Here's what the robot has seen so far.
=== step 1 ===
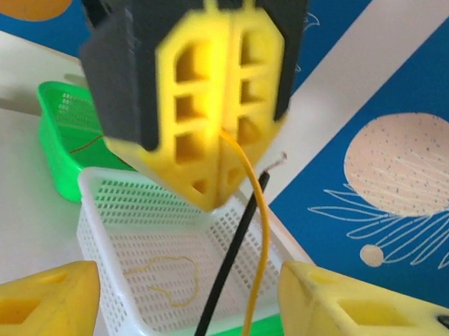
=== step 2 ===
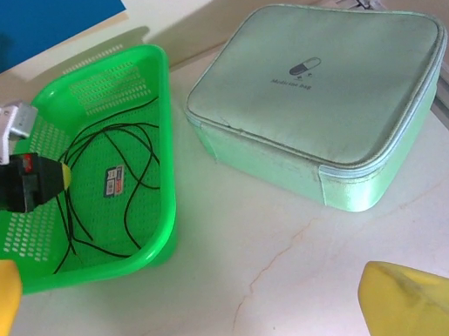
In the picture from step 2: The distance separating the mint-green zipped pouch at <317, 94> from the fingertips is 33.9 centimeters.
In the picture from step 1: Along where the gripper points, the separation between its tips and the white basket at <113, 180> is 37.8 centimeters.
